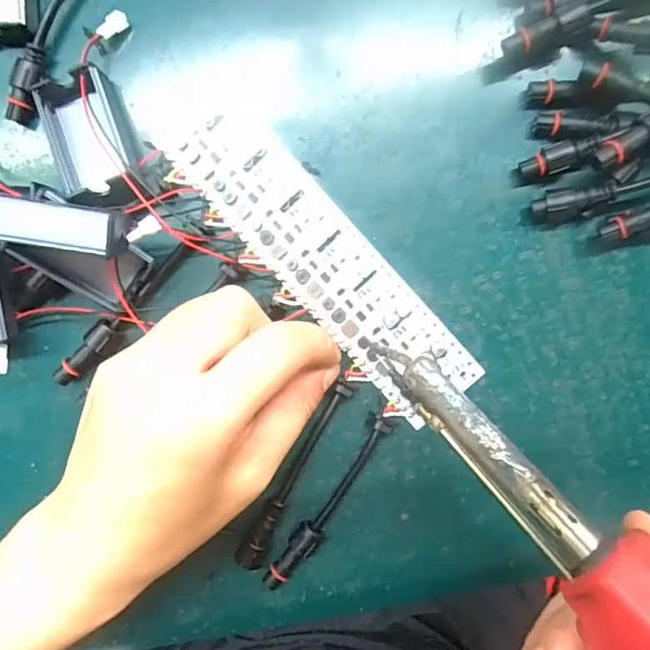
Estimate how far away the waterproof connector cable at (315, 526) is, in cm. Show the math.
Opposite edges: (393, 406), (271, 589)
Physical size ≈ 10.1 cm
Size in pixels = √((393 - 271)² + (589 - 406)²) = 220 px
Focal length ≈ 530 px
Distance from the camera = focal length · physical size / size in pixels = 530 · 10.1 / 220 = 24.3 cm
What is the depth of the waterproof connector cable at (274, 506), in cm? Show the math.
Opposite edges: (343, 377), (244, 568)
Physical size ≈ 9.9 cm
Size in pixels = √((343 - 244)² + (568 - 377)²) = 215 px
Distance from the camera = focal length · physical size / size in pixels = 530 · 9.9 / 215 = 24.4 cm
